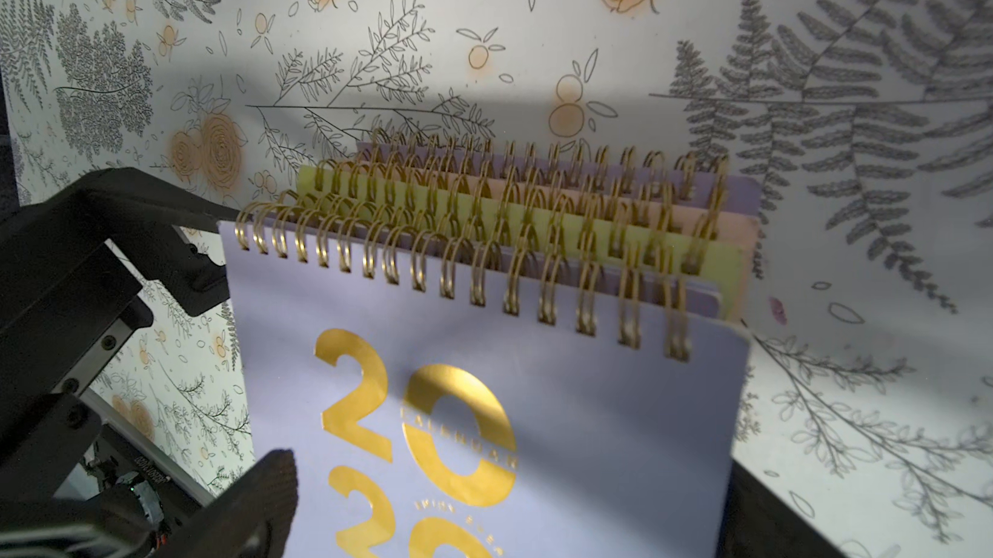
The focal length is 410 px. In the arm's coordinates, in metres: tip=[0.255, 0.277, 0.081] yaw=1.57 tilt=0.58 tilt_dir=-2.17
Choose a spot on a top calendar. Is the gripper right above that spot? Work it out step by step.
Top calendar: at (563, 406)
Where the gripper would land: (504, 453)
Offset right in the image ≈ 0.015 m
Offset up in the image ≈ 0.016 m
Image right, in the arm's axes = (cos(yaw), sin(yaw)) = (cos(1.57), sin(1.57)) = (0.001, 1.000)
Image up, in the arm's axes = (-sin(yaw), cos(yaw)) = (-1.000, 0.001)
Move = offset right · image right + offset up · image up = 0.015 · (0.001, 1.000) + 0.016 · (-1.000, 0.001) = (-0.016, 0.015) m
Goal = tip + move = (0.255, 0.277) + (-0.016, 0.015) = (0.239, 0.292) m
Distance to move = √((-0.016)² + 0.015²) = 0.022 m
Lined up (within 0.02 m)? 0.022 ≥ 0.02, so no
